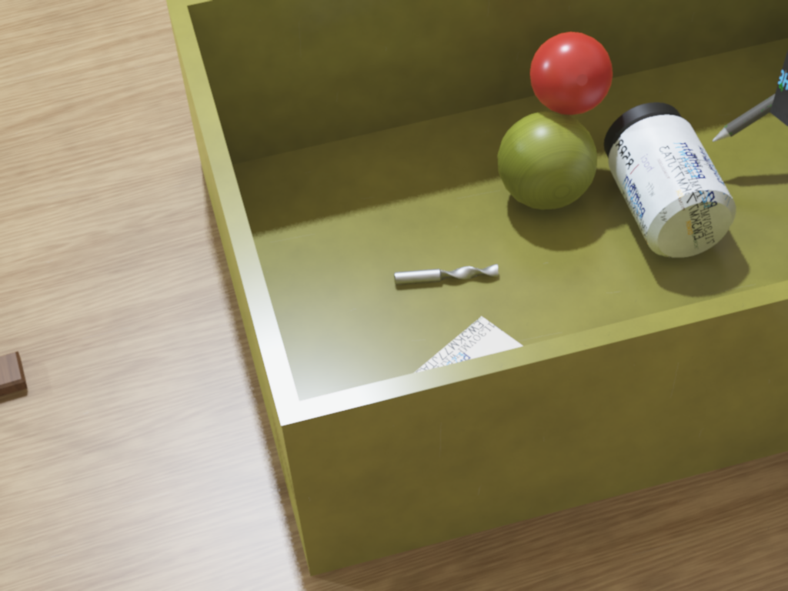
Find the depth of the surface at (175, 8). Use millimetres. Answer in JSON.
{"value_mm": 1138}

distance from camera to the jar at pixel (668, 181)? Use millimetres. Answer in JSON.
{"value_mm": 1137}

please estimate depth for the surface at (247, 327)
Use millimetres. Answer in JSON.
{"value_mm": 1090}

What depth does the camera see the surface at (86, 332) at? Use millimetres. Answer in JSON.
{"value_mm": 1168}

Tell me how far into the scene the surface at (647, 431) sits, measured from the camera. Use millimetres. Answer in JSON.
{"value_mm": 999}

Is the surface at (633, 315) less than 750 millimeters away from where the picture was taken? Answer in JSON.
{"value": false}

